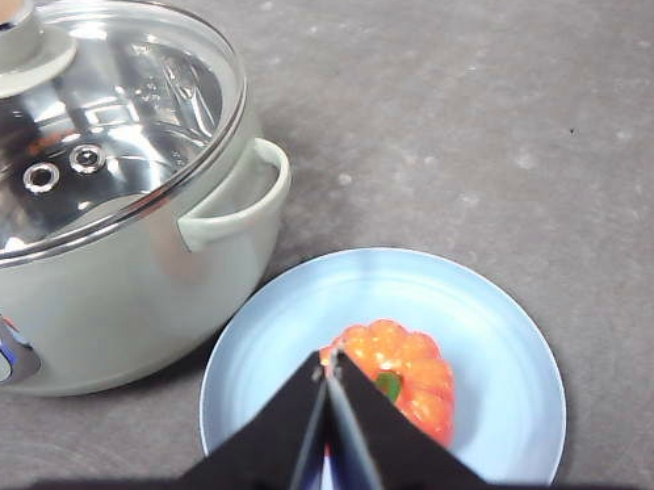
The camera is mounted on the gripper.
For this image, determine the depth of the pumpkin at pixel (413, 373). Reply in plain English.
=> From the lens, the pumpkin at pixel (413, 373) is about 29.8 cm away.
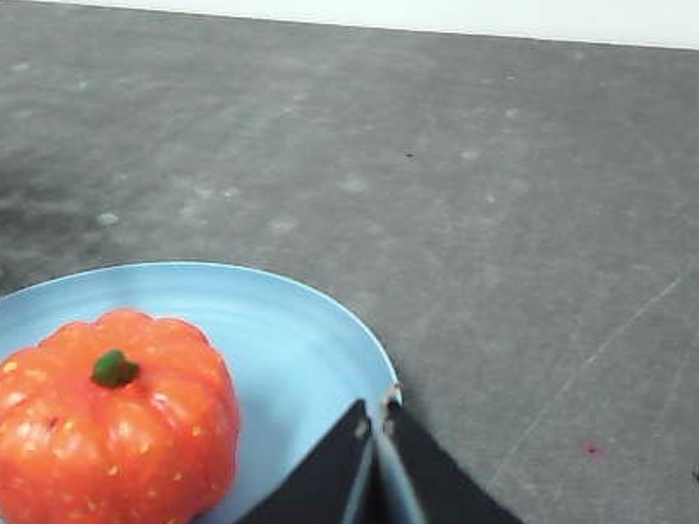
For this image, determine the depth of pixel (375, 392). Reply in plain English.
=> From the lens, pixel (375, 392) is about 29.6 cm away.
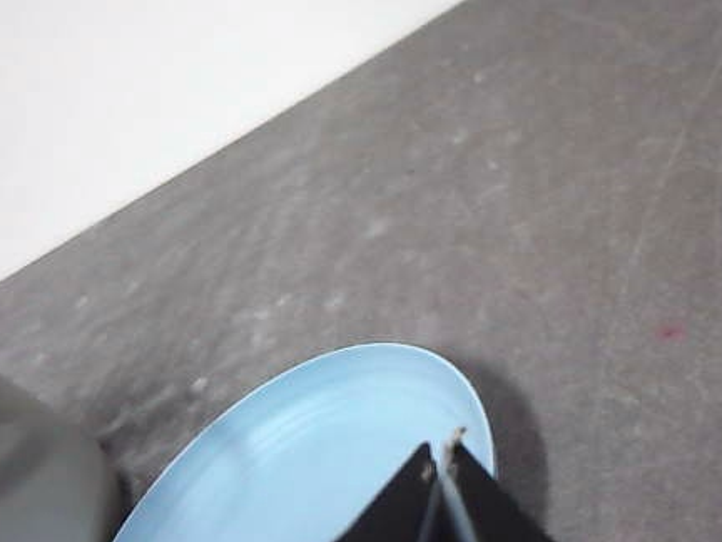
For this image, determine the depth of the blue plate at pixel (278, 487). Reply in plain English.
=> From the lens, the blue plate at pixel (278, 487) is about 34.9 cm away.
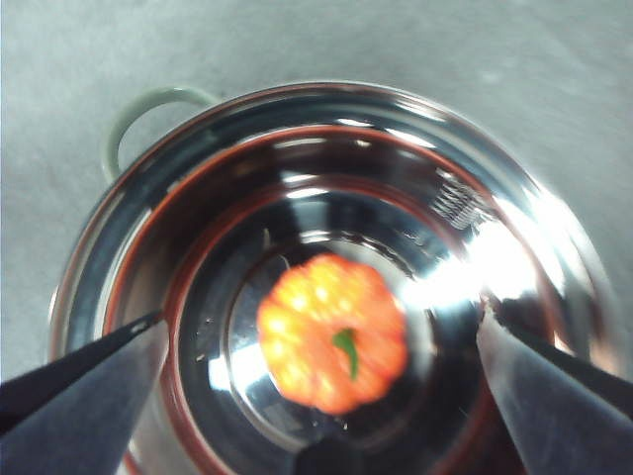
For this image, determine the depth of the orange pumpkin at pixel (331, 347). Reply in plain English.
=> From the lens, the orange pumpkin at pixel (331, 347) is about 21.1 cm away.
